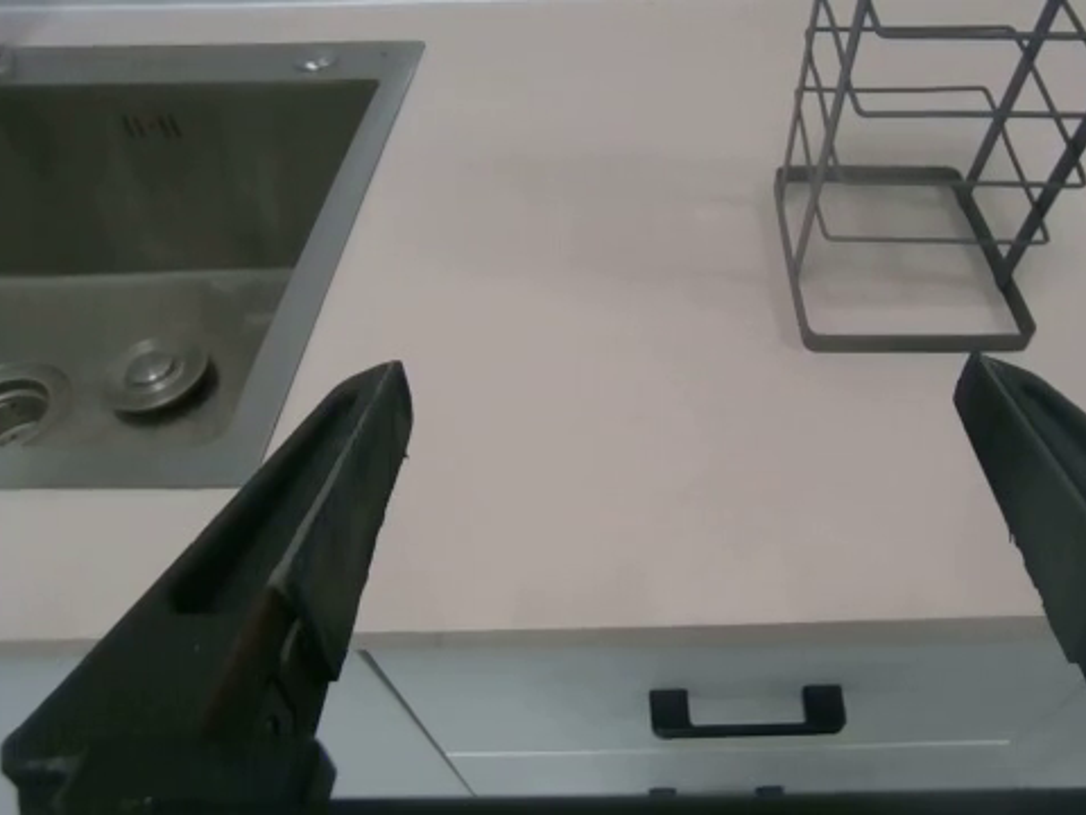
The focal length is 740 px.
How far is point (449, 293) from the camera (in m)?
0.419
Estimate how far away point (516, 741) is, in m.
0.470
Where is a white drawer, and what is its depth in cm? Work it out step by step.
Pixel: (503, 700)
Edge pixels: (406, 701), (1069, 695)
Apparent size = sqrt((1069 - 406)**2 + (701 - 695)**2) = 663 px
Real size ~ 37.6 cm
Depth = focal length * real size / apparent size = 740 * 37.6 / 663 = 42.0 cm
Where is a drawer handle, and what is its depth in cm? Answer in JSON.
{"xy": [824, 709], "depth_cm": 40.8}
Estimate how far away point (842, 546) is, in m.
0.321
